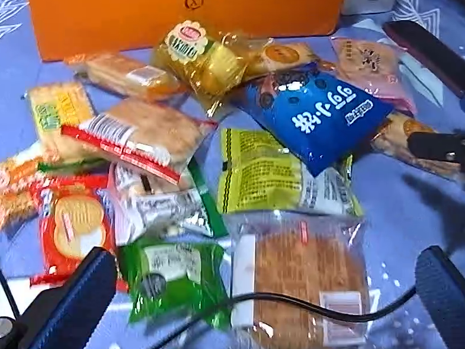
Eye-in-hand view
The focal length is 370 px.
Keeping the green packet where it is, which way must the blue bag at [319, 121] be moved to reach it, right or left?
Left.
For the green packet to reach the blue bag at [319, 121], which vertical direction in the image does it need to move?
Up.
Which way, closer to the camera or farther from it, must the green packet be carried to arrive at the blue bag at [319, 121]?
Farther.
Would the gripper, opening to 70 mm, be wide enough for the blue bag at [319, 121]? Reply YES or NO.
NO.
